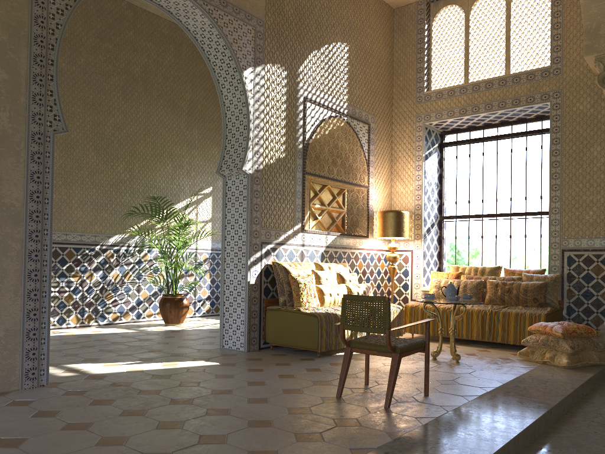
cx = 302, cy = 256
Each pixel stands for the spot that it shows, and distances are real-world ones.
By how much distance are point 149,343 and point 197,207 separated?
565 centimetres

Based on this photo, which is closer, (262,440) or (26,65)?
(262,440)

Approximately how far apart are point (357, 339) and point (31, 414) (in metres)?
3.60

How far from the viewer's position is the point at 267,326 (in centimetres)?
930

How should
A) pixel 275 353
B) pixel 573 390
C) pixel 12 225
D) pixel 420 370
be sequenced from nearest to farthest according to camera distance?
pixel 12 225, pixel 573 390, pixel 420 370, pixel 275 353

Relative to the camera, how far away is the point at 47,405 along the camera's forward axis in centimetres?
556

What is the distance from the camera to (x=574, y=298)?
10.4 m

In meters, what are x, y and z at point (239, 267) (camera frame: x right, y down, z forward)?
(-1.11, 0.20, 9.24)

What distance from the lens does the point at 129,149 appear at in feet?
42.8

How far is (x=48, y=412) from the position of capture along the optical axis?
5299 mm

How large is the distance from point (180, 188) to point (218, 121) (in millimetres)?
2506

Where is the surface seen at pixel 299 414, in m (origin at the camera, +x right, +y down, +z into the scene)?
(-0.03, 1.63, 5.40)

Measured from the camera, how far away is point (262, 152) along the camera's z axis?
939 centimetres

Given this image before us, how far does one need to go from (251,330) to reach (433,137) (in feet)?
23.1

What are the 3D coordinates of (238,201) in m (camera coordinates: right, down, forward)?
(-1.13, -0.98, 9.30)

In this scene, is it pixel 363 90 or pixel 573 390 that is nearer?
pixel 573 390

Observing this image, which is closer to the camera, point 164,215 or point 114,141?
point 114,141

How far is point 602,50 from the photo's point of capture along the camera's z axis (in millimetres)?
9202

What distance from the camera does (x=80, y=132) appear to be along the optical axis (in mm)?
12047

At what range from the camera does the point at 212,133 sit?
15.2m

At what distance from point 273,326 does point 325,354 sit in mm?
1045

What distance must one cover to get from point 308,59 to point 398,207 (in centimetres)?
432

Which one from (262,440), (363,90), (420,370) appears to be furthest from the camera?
(363,90)
